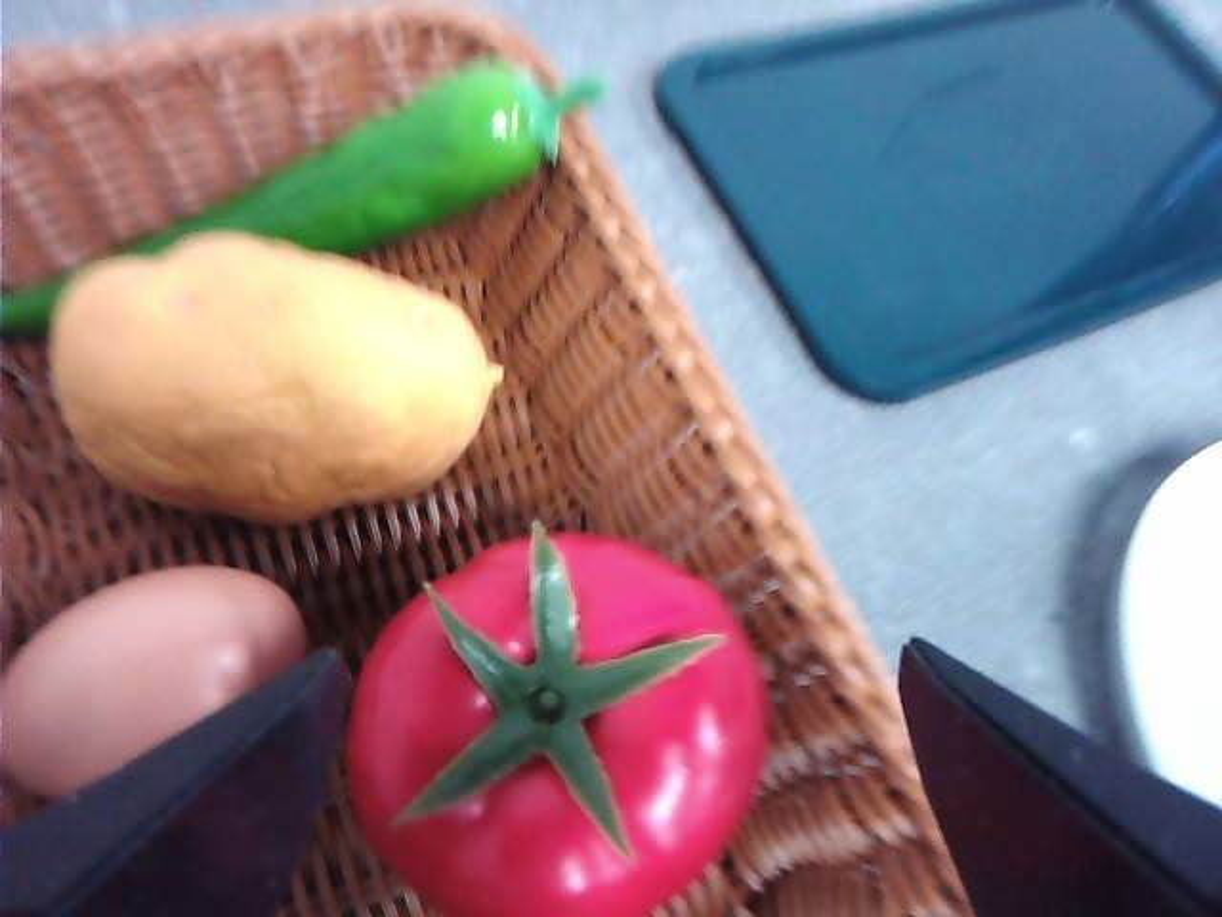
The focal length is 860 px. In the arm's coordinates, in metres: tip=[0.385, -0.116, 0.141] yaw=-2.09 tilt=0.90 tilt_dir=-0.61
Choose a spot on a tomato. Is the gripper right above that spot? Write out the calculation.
Tomato: pixel (558, 726)
Spot straight below the gripper: (608, 725)
Error right in the picture ~ -0.009 m
Error up in the picture ~ 0.000 m
Picture right, in the arm's axes = (cos(yaw), sin(yaw)) = (cos(-2.09), sin(-2.09)) = (-0.496, -0.868)
Picture up, in the arm's axes = (-sin(yaw), cos(yaw)) = (0.868, -0.496)
Move = error right * picture right + error up * picture up = -0.009 * (-0.496, -0.868) + 0.000 * (0.868, -0.496) = (0.004, 0.008) m
Target = tip + move = (0.385, -0.116) + (0.004, 0.008) = (0.389, -0.108) m
Length of the move = sqrt(0.004**2 + 0.008**2) = 0.009 m
Lined up (within 0.02 m)? 0.009 < 0.02, so yes
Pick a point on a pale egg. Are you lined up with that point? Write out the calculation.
Pale egg: pixel (144, 665)
Spot straight below the gripper: (608, 725)
Error right in the picture ~ -0.089 m
Error up in the picture ~ 0.015 m
Picture right, in the arm's axes = (cos(yaw), sin(yaw)) = (cos(-2.09), sin(-2.09)) = (-0.496, -0.868)
Picture up, in the arm's axes = (-sin(yaw), cos(yaw)) = (0.868, -0.496)
Move = error right * picture right + error up * picture up = -0.089 * (-0.496, -0.868) + 0.015 * (0.868, -0.496) = (0.057, 0.070) m
Target = tip + move = (0.385, -0.116) + (0.057, 0.070) = (0.442, -0.046) m
Length of the move = sqrt(0.057**2 + 0.070**2) = 0.090 m
Lined up (within 0.02 m)? 0.090 >= 0.02, so no
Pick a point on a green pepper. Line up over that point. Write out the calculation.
Green pepper: pixel (373, 176)
Spot straight below the gripper: (608, 725)
Error right in the picture ~ -0.061 m
Error up in the picture ~ 0.138 m
Picture right, in the arm's axes = (cos(yaw), sin(yaw)) = (cos(-2.09), sin(-2.09)) = (-0.496, -0.868)
Picture up, in the arm's axes = (-sin(yaw), cos(yaw)) = (0.868, -0.496)
Move = error right * picture right + error up * picture up = -0.061 * (-0.496, -0.868) + 0.138 * (0.868, -0.496) = (0.150, -0.016) m
Target = tip + move = (0.385, -0.116) + (0.150, -0.016) = (0.535, -0.132) m
Length of the move = sqrt(0.150**2 + (-0.016)**2) = 0.151 m
Lined up already (within 0.02 m)? 0.151 >= 0.02, so no
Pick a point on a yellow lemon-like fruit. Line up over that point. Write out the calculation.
Yellow lemon-like fruit: pixel (270, 373)
Spot straight below the gripper: (608, 725)
Error right in the picture ~ -0.072 m
Error up in the picture ~ 0.071 m
Picture right, in the arm's axes = (cos(yaw), sin(yaw)) = (cos(-2.09), sin(-2.09)) = (-0.496, -0.868)
Picture up, in the arm's axes = (-sin(yaw), cos(yaw)) = (0.868, -0.496)
Move = error right * picture right + error up * picture up = -0.072 * (-0.496, -0.868) + 0.071 * (0.868, -0.496) = (0.097, 0.027) m
Target = tip + move = (0.385, -0.116) + (0.097, 0.027) = (0.482, -0.089) m
Length of the move = sqrt(0.097**2 + 0.027**2) = 0.101 m
Lined up already (within 0.02 m)? 0.101 >= 0.02, so no
